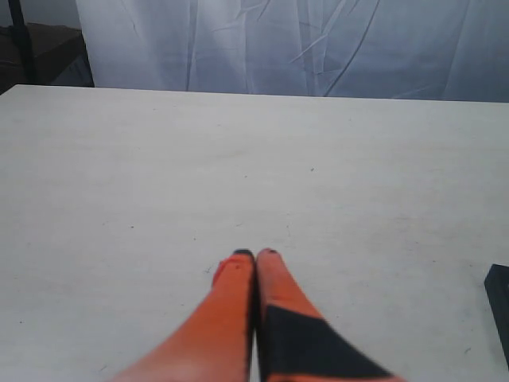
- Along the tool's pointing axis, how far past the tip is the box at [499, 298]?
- 15.7 cm
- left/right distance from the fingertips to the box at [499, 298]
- 19.3 cm to the right
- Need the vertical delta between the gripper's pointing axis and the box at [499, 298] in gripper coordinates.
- 13.1 cm down
